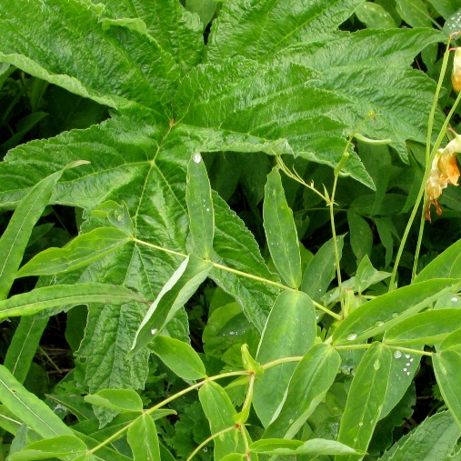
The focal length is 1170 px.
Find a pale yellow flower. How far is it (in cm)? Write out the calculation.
Location: (444, 172)
Edges: (425, 217), (458, 134)
Span in pixels = √((458 - 425)² + (217 - 134)²) = 89 px
Actual span ≈ 3.8 cm
Depth = focal length · actual span / span in pixels = 1170 · 3.8 / 89 = 50.0 cm
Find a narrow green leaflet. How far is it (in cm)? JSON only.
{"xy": [361, 412], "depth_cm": 42.1}
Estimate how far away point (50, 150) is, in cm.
52.7
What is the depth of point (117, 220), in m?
0.46
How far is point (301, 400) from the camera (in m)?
0.42
